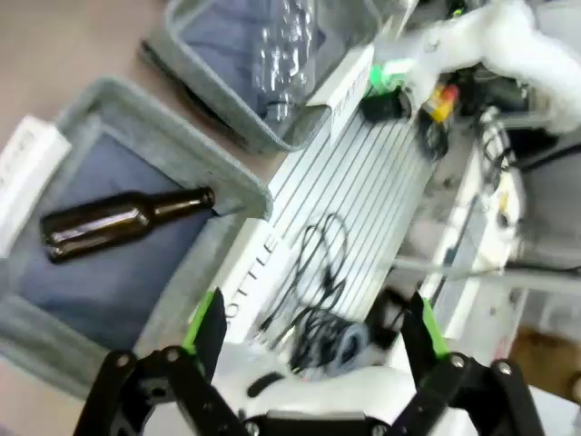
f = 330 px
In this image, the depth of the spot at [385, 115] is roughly 72 centimeters.
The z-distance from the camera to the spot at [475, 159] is 91 centimeters.
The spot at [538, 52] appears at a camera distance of 45 centimeters.
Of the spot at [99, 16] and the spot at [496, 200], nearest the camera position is the spot at [99, 16].
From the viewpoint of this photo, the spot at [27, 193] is 22 centimeters away.
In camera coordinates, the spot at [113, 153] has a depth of 32 centimeters.
